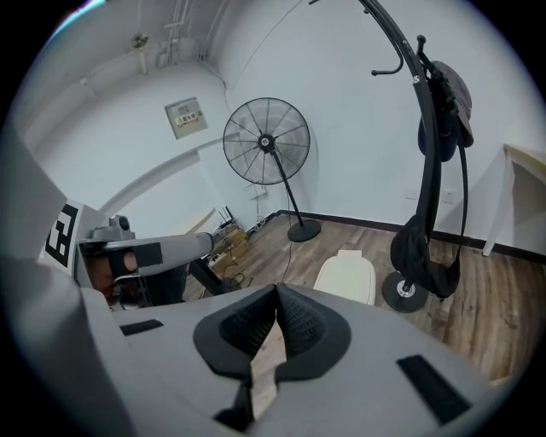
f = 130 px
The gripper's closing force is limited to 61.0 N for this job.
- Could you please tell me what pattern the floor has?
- Wood-grain planks
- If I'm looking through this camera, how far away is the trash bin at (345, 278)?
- 438 millimetres
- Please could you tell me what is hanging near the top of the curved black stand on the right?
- A cap is hanging near the top of the curved black stand.
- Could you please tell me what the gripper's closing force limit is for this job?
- The gripper's closing force is limited to 61.0 N.
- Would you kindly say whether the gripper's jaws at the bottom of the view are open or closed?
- The gripper's jaws are partly open, with a gap between them.
